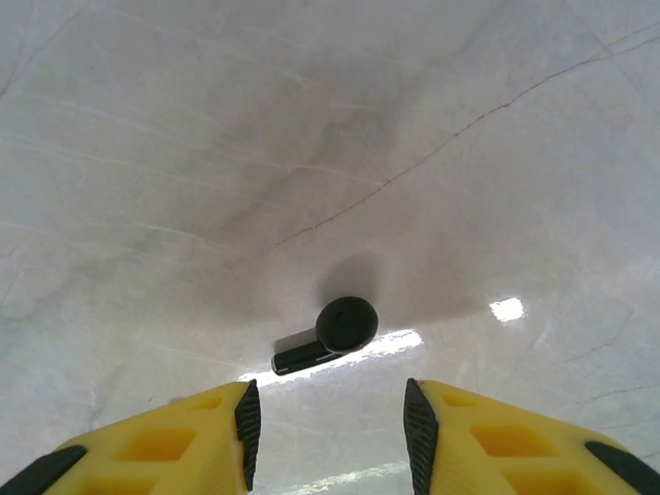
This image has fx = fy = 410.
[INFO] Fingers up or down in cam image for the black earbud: Up.
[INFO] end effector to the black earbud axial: 1.5cm.
